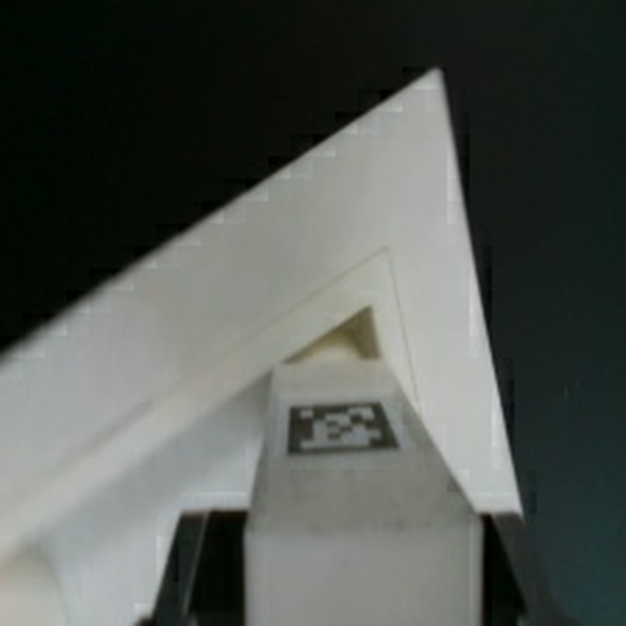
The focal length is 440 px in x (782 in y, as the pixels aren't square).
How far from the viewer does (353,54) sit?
142 mm

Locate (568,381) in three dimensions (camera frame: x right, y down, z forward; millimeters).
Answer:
(85, 14, 150)

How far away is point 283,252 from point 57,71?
8.5cm

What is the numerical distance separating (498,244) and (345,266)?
60 mm

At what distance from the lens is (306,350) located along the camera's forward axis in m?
0.12

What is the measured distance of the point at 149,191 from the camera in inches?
5.70

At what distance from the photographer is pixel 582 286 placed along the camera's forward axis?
0.483ft

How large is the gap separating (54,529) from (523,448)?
16.2 centimetres

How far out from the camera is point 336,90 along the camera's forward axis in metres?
0.14

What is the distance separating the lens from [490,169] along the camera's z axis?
144 mm

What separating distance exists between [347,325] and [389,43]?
0.176ft

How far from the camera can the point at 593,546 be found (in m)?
0.15

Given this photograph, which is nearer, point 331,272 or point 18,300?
point 331,272

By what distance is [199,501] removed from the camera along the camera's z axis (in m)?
0.15

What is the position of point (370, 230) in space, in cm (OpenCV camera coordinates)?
(1.4, -1.2, 11.7)

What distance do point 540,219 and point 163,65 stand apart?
0.13 m

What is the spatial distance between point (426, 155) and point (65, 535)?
138 millimetres

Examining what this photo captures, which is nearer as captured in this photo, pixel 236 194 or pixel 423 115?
pixel 423 115

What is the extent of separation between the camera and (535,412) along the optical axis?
0.493 feet

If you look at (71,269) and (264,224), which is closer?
(264,224)

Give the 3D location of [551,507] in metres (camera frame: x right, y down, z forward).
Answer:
(0.081, 0.039, 0.153)
